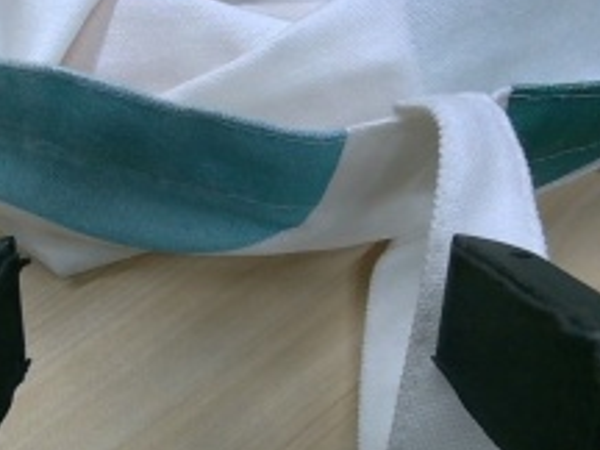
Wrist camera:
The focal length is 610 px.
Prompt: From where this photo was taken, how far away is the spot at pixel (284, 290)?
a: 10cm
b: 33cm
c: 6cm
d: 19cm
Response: d

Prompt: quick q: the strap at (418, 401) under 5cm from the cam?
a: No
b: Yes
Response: a

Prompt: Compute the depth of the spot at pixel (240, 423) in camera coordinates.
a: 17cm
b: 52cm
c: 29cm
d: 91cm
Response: a

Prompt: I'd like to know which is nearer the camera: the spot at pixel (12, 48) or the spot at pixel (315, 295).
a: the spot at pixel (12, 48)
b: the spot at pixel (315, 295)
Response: a

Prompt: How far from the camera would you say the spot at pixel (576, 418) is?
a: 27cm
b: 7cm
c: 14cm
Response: b

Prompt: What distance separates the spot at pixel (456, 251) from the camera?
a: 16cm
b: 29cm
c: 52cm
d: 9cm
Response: d

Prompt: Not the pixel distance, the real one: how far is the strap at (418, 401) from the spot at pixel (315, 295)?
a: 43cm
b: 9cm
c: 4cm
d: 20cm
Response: b

